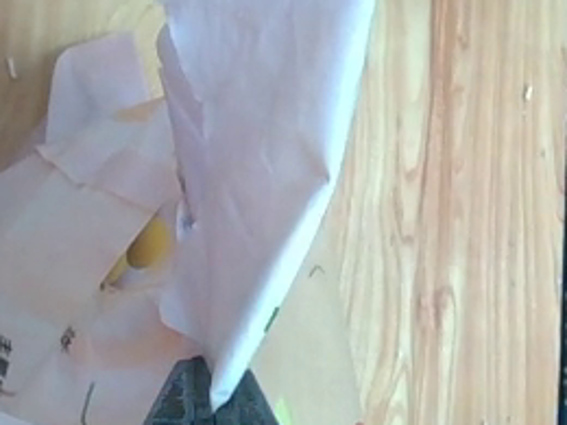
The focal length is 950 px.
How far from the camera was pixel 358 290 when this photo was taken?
344 millimetres

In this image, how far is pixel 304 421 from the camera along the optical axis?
18.8 cm

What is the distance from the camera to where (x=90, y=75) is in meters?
0.30

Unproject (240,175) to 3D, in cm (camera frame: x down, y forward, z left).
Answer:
(-0.5, 13.1, 0.6)

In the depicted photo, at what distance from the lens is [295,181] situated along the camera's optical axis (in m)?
0.13

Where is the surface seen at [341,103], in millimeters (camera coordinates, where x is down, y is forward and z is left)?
(-14, 129, -7)

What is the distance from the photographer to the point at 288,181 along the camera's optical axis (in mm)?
128

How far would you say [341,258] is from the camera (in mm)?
343

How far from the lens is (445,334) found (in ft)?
1.17

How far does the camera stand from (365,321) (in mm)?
343

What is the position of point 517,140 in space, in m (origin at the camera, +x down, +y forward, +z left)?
(-0.028, 0.388, -0.093)

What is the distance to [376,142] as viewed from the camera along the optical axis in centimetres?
35.7
